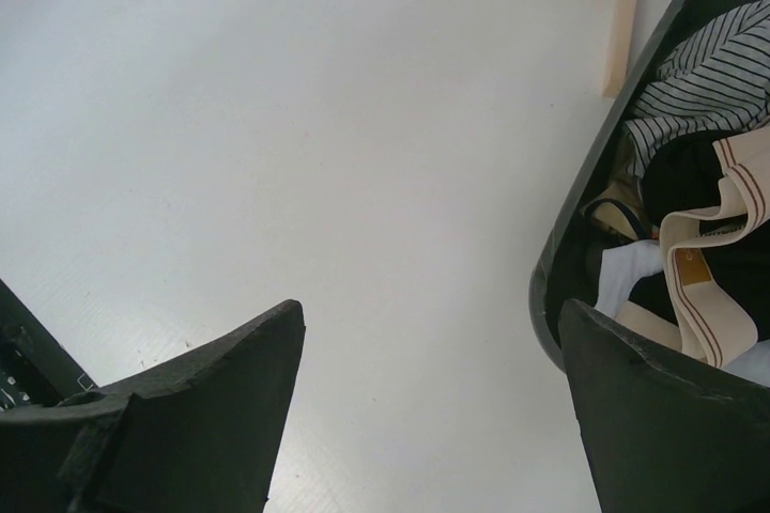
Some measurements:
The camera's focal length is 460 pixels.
Sideways move to line up with the cream waistband at pixel <728, 204>, please. I need it in mm.
right 153
The cream waistband at pixel <728, 204> — how far ahead of the fingertips along the approach axis, in mm? Number only.
88
